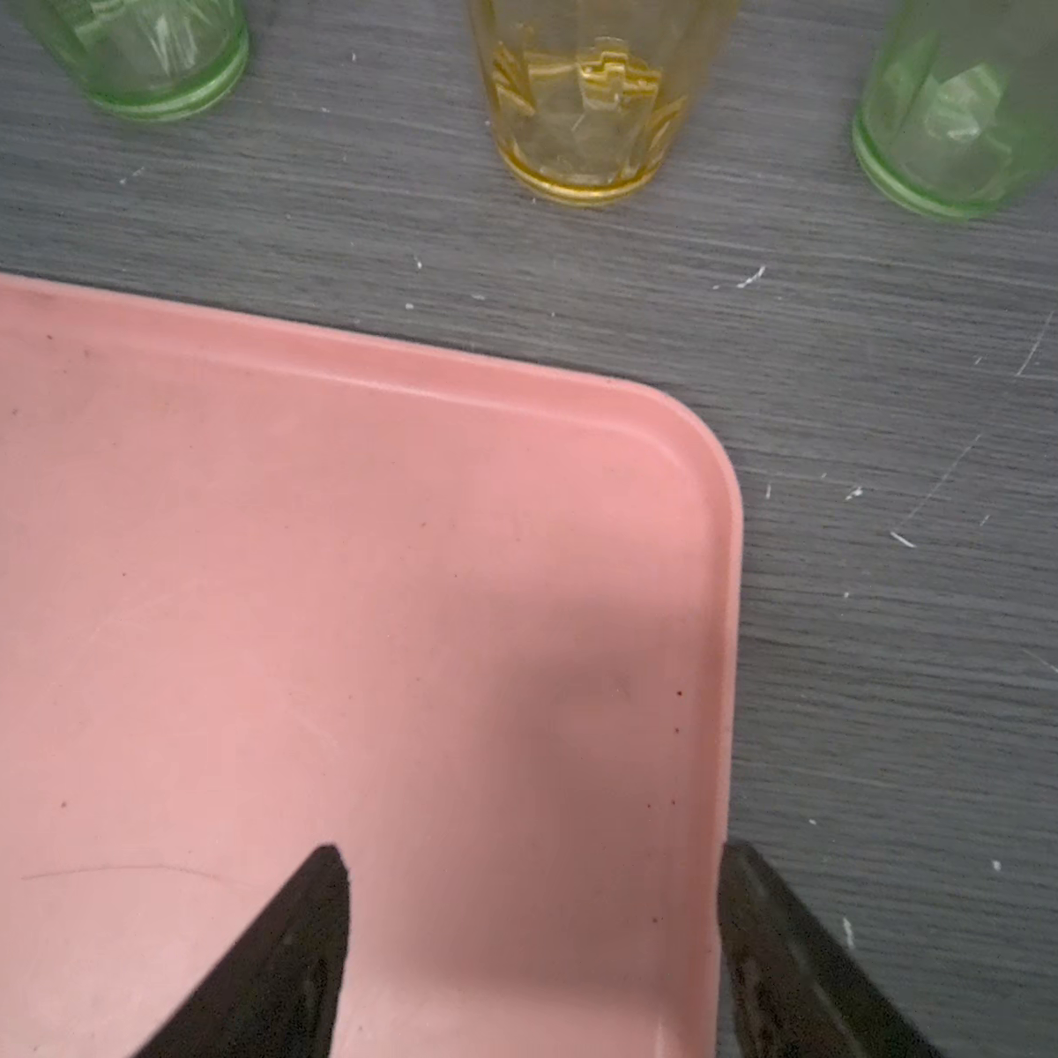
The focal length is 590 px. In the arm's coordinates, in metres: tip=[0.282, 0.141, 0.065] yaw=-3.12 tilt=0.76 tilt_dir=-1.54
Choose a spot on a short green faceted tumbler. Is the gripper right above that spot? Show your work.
Short green faceted tumbler: at (1000, 82)
Spot straight below the gripper: (537, 818)
Offset right in the picture ≈ 0.124 m
Offset up in the picture ≈ 0.171 m
Picture right, in the arm's axes = (cos(yaw), sin(yaw)) = (cos(-3.12), sin(-3.12)) = (-1.000, -0.022)
Picture up, in the arm's axes = (-sin(yaw), cos(yaw)) = (0.022, -1.000)
Move = offset right × picture right + offset up × picture up = 0.124 × (-1.000, -0.022) + 0.171 × (0.022, -1.000) = (-0.120, -0.174) m
Goal = tip + move = (0.282, 0.141) + (-0.120, -0.174) = (0.162, -0.033) m
Distance to move = √((-0.120)² + (-0.174)²) = 0.211 m
Lined up (within 0.02 m)? 0.211 ≥ 0.02, so no
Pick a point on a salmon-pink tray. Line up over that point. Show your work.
Salmon-pink tray: at (182, 592)
Spot straight below the gripper: (537, 818)
Offset right in the picture ≈ -0.092 m
Offset up in the picture ≈ 0.052 m
Picture right, in the arm's axes = (cos(yaw), sin(yaw)) = (cos(-3.12), sin(-3.12)) = (-1.000, -0.022)
Picture up, in the arm's axes = (-sin(yaw), cos(yaw)) = (0.022, -1.000)
Move = offset right × picture right + offset up × picture up = -0.092 × (-1.000, -0.022) + 0.052 × (0.022, -1.000) = (0.093, -0.050) m
Goal = tip + move = (0.282, 0.141) + (0.093, -0.050) = (0.375, 0.091) m
Distance to move = √(0.093² + (-0.050)²) = 0.106 m
Lined up before moving (within 0.02 m)? 0.106 ≥ 0.02, so no
